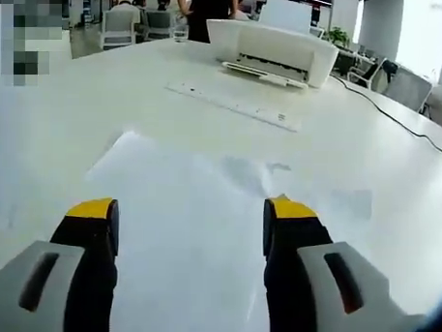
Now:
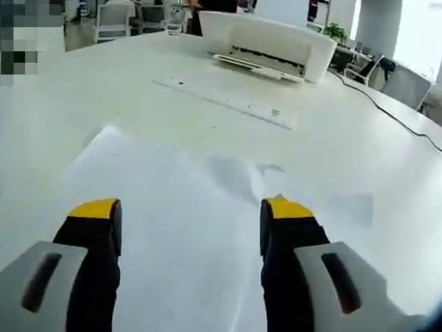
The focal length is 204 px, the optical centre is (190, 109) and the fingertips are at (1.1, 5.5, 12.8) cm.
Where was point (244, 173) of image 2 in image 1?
[255, 172]
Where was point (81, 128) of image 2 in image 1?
[97, 132]
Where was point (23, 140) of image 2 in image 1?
[41, 144]
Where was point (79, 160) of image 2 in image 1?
[101, 163]
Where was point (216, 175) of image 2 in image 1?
[227, 175]
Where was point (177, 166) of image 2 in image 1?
[191, 167]
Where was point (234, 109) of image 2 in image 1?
[243, 114]
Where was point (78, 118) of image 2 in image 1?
[95, 123]
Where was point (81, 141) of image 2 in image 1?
[102, 145]
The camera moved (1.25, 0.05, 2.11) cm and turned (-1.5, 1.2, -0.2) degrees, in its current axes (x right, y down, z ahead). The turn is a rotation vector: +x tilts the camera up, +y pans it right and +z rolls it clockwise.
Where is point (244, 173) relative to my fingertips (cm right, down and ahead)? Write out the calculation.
Match in image 1: (255, 172)
Lens distortion: small
Corrected for the turn = (255, 172) rotated by (1.5, -1.2, 0.2) degrees = (250, 166)
Parallax in y = 166 − 173 = -7 px, too small to triangulate
Estimated depth ≈ 21.4 cm
Right of the camera ≈ 6.1 cm
Down from the camera ≈ 7.1 cm
From the fingertips = (right, down, depth) − fingertips = (6.1, 7.1, 21.4) − (1.1, 5.5, 12.8) = (5.0, 1.6, 8.6) cm
Would closing now pinch that exact spot? no
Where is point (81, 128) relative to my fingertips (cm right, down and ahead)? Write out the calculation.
Match in image 1: (97, 132)
Lens distortion: too large to triangulate
Estimated depth ≈ 26.2 cm
Right of the camera ≈ -15.6 cm
Down from the camera ≈ 2.7 cm
From the fingertips = (right, down, depth) − fingertips = (-15.6, 2.7, 26.2) − (1.1, 5.5, 12.8) = (-16.7, -2.8, 13.4) cm
Would closing now pinch that exact spot? no
